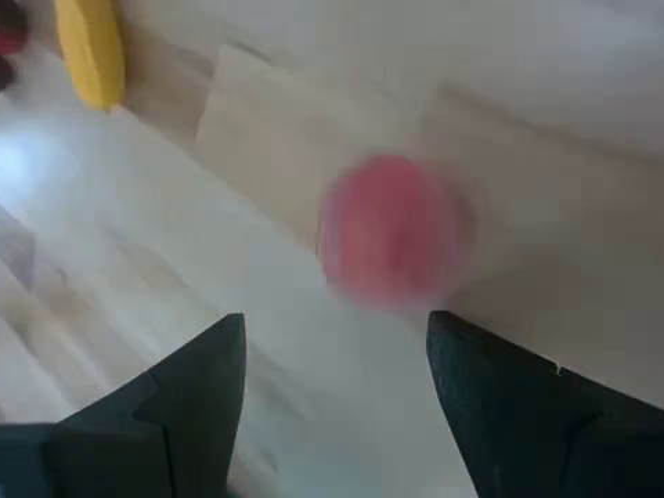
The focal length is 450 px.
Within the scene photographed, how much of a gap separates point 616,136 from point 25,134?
0.738 ft

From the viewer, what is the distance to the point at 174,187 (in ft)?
0.499

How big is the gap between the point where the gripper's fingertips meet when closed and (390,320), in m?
0.019

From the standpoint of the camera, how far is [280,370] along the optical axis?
147mm

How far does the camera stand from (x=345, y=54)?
11.0 cm

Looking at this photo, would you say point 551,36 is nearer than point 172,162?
Yes

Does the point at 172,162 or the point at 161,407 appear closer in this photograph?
the point at 161,407

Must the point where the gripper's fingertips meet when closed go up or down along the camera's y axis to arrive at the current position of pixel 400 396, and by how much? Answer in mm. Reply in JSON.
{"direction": "down", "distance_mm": 22}

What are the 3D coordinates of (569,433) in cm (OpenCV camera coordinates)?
(3.1, 2.4, 6.1)

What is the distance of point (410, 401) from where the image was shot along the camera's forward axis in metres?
0.125

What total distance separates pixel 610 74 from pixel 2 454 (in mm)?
105

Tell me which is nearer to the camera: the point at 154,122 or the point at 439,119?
the point at 439,119

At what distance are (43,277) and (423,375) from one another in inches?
7.86

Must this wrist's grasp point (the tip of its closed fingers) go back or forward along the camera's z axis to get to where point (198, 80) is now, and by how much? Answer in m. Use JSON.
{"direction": "forward", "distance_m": 0.026}

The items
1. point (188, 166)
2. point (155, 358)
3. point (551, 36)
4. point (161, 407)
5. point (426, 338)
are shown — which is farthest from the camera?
point (155, 358)

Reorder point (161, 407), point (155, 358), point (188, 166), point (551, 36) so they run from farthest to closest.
point (155, 358)
point (188, 166)
point (551, 36)
point (161, 407)

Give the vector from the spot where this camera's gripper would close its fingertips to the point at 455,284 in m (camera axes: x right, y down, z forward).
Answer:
(0.028, -0.011, 0.001)

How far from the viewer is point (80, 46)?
13.6 centimetres

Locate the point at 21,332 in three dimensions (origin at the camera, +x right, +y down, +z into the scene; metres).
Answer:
(-0.184, 0.050, 0.250)

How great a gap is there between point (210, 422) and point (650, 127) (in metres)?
0.093

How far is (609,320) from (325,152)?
7.4 centimetres

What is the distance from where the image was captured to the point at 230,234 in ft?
0.472

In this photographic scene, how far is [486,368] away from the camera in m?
0.081

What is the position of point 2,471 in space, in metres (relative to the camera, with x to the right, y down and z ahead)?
(-0.026, 0.018, 0.033)

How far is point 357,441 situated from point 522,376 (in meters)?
0.079

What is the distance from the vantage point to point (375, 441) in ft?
0.440

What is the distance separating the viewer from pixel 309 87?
0.384ft
